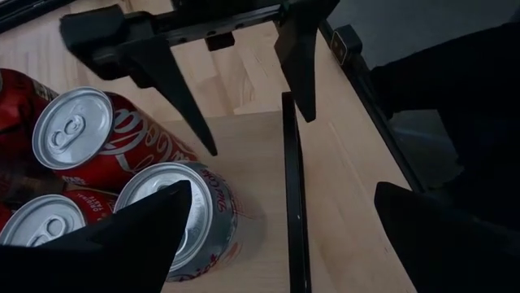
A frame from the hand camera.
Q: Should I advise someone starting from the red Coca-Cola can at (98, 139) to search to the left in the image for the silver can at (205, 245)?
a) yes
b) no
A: b) no
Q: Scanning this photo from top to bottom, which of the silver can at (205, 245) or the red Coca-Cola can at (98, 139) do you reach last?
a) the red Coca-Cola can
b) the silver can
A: b) the silver can
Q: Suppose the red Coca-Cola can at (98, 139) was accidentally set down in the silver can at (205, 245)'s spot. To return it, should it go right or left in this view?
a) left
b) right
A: a) left
